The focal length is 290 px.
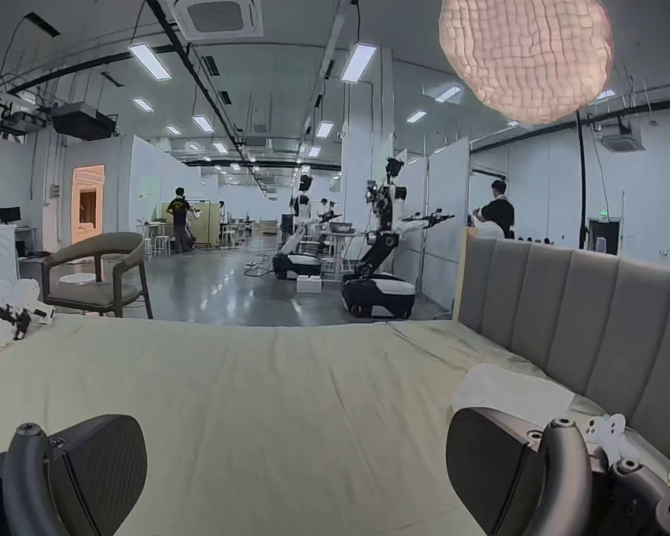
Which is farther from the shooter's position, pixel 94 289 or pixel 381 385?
pixel 94 289

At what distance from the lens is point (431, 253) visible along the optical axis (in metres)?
3.322

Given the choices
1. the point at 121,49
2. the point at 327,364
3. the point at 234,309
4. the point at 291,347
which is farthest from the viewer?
the point at 121,49

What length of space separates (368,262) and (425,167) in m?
1.608

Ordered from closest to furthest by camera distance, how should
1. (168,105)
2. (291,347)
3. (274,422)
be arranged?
(274,422)
(291,347)
(168,105)

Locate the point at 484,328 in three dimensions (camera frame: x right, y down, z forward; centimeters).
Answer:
(54.4, 21.4, 95.7)

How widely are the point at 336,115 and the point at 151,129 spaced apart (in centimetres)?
491.9

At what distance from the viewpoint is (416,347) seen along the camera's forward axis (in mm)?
866

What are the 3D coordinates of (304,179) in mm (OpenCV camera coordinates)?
(-425, -1300, 4127)

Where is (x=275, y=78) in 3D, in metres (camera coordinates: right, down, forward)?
(-1.316, -4.632, 6.015)

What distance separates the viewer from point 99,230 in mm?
5507

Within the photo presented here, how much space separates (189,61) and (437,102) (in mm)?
5898

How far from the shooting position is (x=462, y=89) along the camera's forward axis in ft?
19.892

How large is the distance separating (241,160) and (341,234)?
471.6 cm

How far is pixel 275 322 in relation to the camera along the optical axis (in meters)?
2.453

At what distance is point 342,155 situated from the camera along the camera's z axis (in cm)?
592.0

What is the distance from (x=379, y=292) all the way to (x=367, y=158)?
163.56 inches

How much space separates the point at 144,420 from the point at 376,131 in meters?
6.407

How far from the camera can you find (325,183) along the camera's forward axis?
771.0 cm

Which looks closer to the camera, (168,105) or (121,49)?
(121,49)

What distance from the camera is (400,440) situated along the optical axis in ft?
1.476

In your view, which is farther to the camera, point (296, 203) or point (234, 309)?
point (296, 203)

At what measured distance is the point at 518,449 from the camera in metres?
0.059
